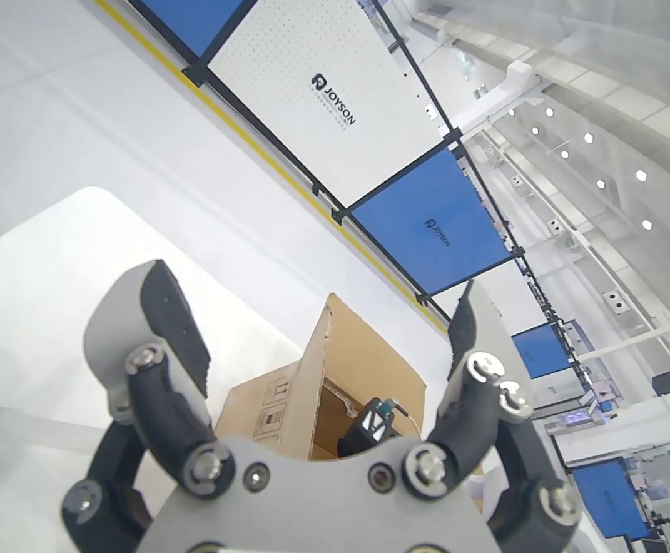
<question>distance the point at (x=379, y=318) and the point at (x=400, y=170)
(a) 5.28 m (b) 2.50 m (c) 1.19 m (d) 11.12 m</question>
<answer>(c)</answer>
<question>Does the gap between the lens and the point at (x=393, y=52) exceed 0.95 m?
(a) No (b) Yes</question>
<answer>(b)</answer>
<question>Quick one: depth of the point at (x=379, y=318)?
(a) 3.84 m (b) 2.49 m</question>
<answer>(b)</answer>
